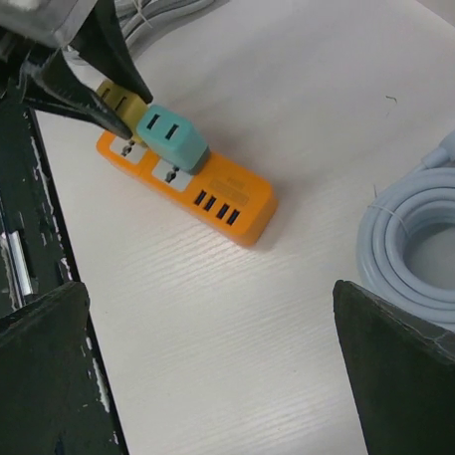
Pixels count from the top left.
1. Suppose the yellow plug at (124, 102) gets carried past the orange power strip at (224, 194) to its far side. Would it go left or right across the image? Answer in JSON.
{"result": "right"}
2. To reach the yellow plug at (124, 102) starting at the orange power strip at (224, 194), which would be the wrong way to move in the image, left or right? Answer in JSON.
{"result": "right"}
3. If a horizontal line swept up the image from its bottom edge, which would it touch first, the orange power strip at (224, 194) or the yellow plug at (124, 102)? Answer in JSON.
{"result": "the orange power strip"}
